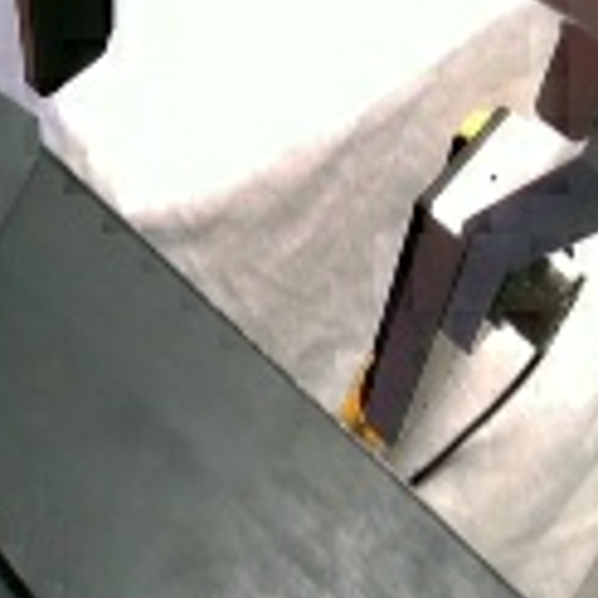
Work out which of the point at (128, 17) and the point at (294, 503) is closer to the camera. The point at (294, 503).
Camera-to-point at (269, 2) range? 25.3 inches.
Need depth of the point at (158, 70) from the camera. 26.2 inches.
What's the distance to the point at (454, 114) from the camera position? 22.9 inches.
